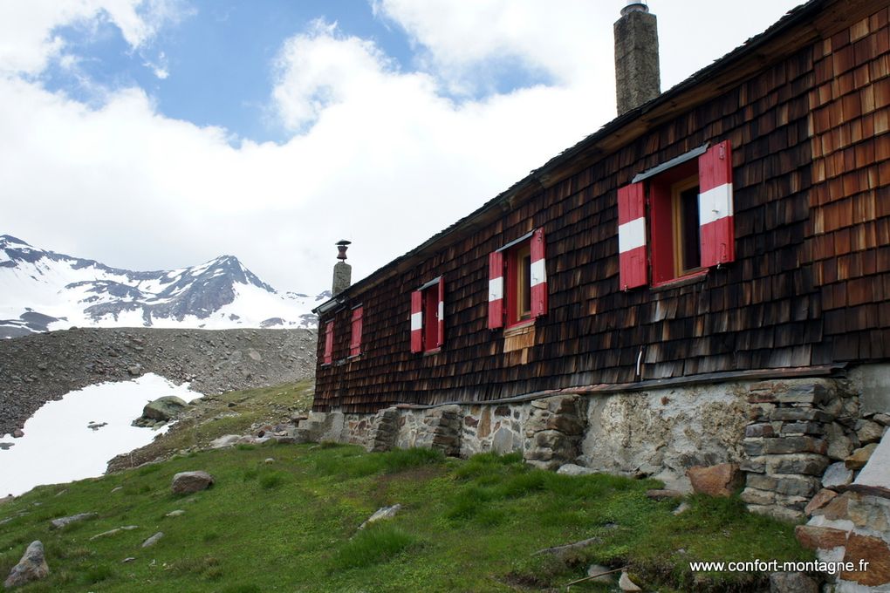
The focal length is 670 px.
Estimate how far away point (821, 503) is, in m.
5.170
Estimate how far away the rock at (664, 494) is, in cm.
648.2
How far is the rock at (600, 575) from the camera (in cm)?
518.0
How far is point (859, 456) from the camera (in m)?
5.336
